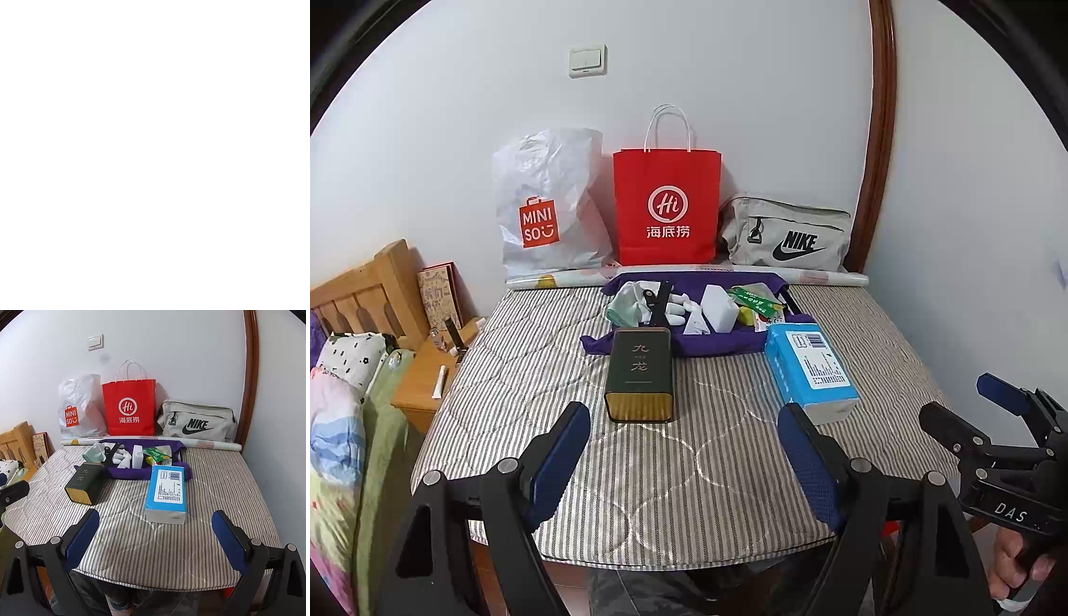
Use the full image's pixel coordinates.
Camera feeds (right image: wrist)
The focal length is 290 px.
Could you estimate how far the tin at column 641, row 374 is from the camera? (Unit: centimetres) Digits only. 33.7
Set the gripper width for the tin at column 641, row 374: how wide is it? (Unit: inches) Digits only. 3.0
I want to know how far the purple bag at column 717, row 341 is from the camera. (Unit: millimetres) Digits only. 440
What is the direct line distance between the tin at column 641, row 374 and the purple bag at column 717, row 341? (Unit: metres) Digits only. 0.149
